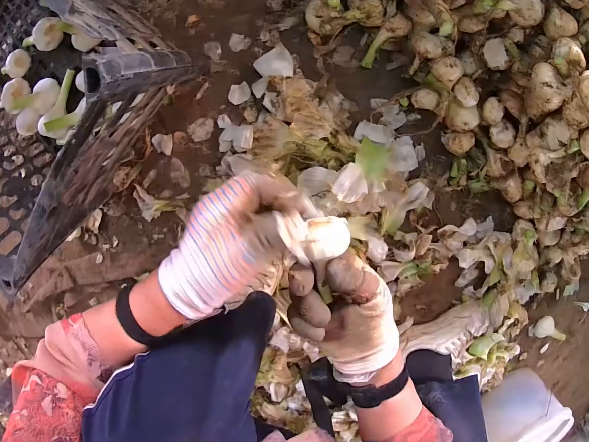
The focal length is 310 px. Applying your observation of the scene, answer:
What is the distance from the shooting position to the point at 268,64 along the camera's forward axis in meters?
0.373

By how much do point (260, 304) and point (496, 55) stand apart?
0.451 meters

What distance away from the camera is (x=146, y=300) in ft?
0.806

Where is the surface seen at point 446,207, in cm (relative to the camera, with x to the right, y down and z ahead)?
(25.1, -1.9, 47.0)

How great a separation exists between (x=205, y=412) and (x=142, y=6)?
20.08 inches

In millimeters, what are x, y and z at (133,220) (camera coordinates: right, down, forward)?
(-292, 2, 509)

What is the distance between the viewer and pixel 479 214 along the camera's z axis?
0.475 m

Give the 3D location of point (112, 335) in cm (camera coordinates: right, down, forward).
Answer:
(-17.6, 11.4, 24.8)

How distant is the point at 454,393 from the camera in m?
0.415

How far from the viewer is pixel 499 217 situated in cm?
47.8

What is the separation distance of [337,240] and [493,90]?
1.113 ft

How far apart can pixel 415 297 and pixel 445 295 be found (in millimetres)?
70

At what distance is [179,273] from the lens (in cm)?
24.5

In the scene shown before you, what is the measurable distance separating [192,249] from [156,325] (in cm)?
8.7

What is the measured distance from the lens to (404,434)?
275 mm

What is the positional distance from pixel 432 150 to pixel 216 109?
0.336 m

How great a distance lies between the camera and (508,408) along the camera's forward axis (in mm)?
567

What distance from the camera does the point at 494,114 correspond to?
34.7cm
